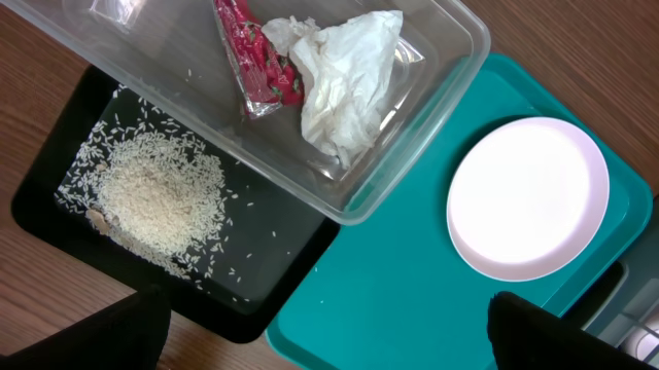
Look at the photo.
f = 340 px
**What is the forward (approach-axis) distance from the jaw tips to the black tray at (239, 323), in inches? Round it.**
8 inches more.

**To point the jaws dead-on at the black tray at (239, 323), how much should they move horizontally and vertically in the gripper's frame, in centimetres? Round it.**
It's 11 centimetres to the left and 24 centimetres down in the gripper's frame.

